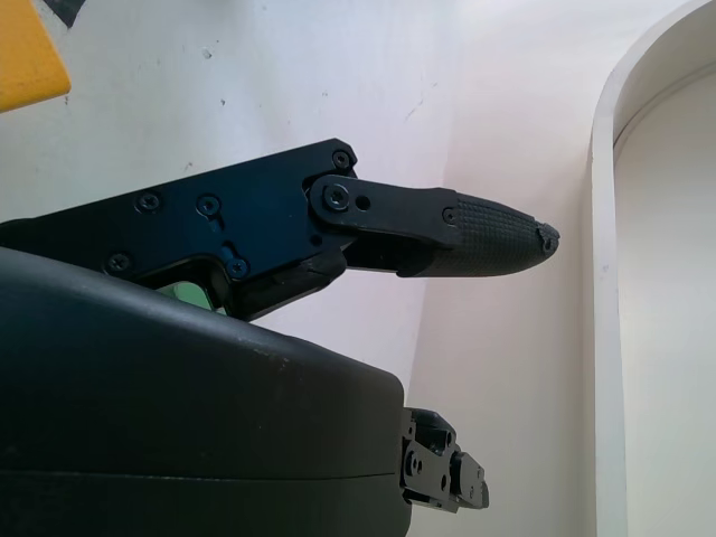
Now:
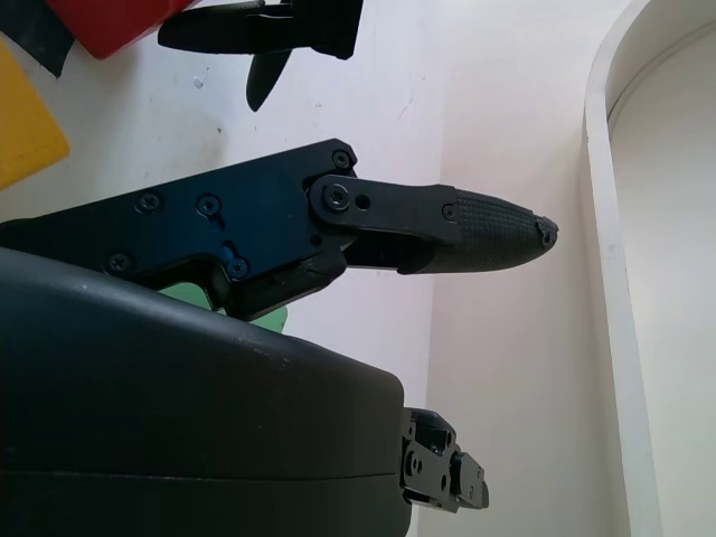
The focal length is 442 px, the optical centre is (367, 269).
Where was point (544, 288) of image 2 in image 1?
[535, 302]
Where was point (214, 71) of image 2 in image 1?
[223, 44]
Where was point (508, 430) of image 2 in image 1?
[486, 438]
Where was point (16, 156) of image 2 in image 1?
[17, 82]
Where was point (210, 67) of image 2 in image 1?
[221, 41]
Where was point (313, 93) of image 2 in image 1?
[322, 82]
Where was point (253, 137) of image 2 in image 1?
[257, 114]
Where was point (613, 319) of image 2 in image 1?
[599, 337]
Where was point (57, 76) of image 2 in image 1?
[69, 26]
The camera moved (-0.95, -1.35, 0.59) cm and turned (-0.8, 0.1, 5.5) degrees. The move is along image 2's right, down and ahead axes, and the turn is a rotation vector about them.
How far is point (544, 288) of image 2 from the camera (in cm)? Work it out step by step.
Match in image 1: (535, 302)
Lens distortion: small
Without the rotation = (535, 302) rotated by (0.8, -0.1, -5.5) degrees = (536, 280)
Shift in x = 536 − 544 = -8 px, too small to triangulate
Depth ≈ 69.5 cm
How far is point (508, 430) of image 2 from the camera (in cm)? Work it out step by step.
Match in image 1: (486, 438)
Lens distortion: small
Without the rotation = (486, 438) rotated by (0.8, -0.1, -5.5) degrees = (500, 419)
Shift in y = 419 − 430 = -11 px
Pixels from centre = 419 − 269 = 150 px
Depth = (focal length × move down − pixels from centre × move ahead) / shift = (442 × (-1.35) − 150 × 0.59) / (-11) = (-596.7 − 88.5) / (-11) = -685.2 / (-11) = 62.3 cm
